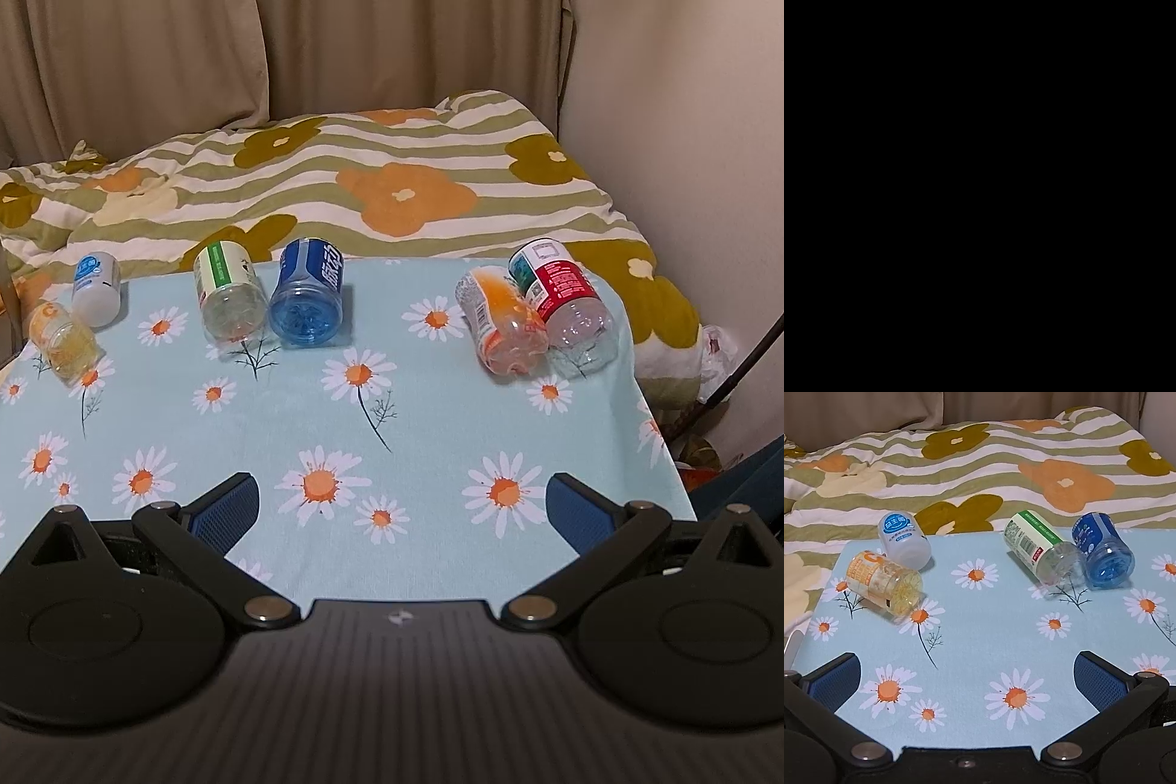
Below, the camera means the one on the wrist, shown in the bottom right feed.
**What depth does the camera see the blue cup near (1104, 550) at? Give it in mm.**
about 387 mm

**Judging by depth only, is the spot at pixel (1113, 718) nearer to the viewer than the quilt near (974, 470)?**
yes

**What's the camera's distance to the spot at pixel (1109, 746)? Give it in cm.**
about 6.5 cm

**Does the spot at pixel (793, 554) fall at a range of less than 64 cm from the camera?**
no

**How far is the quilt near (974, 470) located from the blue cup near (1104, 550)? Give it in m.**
about 0.680 m

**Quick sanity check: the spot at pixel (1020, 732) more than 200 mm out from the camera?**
yes

